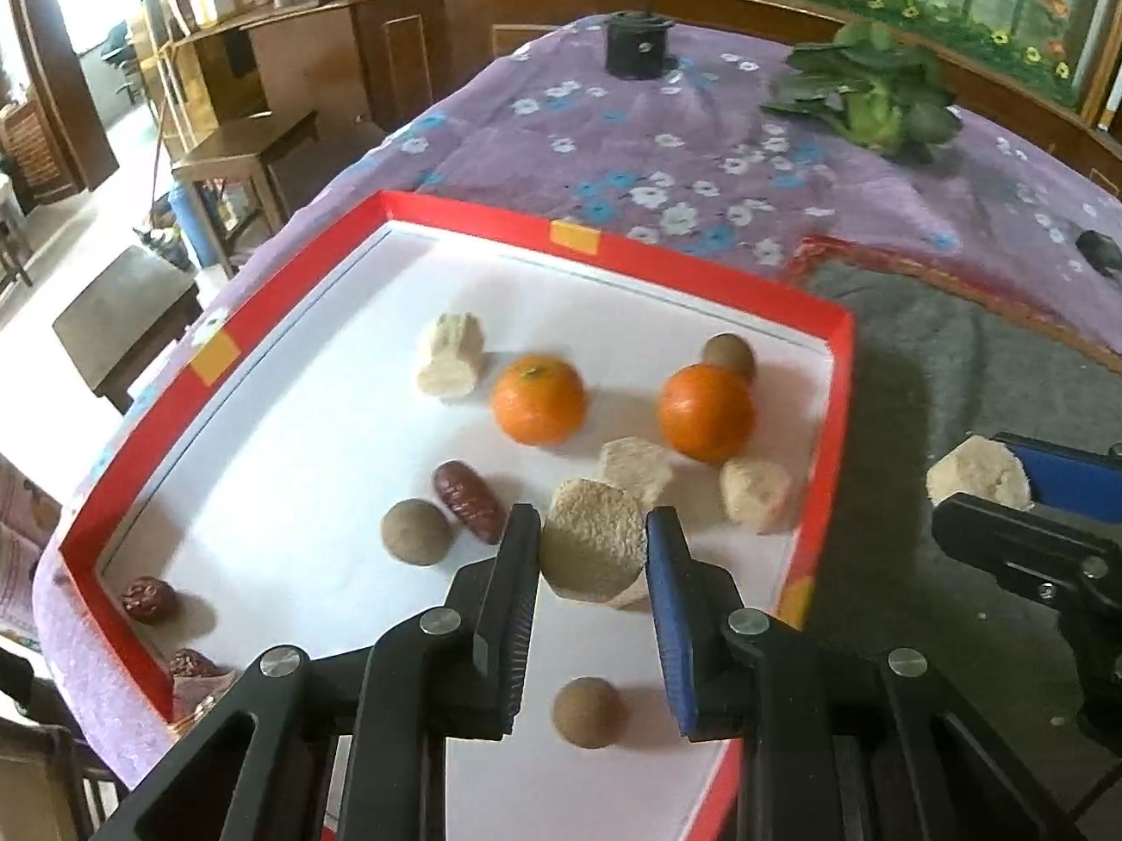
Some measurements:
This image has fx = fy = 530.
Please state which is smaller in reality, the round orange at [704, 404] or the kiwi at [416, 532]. kiwi
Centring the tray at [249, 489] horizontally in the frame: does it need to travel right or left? right
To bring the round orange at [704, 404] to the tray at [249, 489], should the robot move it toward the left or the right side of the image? left
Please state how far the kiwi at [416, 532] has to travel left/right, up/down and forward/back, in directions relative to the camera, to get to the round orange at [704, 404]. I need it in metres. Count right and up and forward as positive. [0.091, 0.040, 0.017]
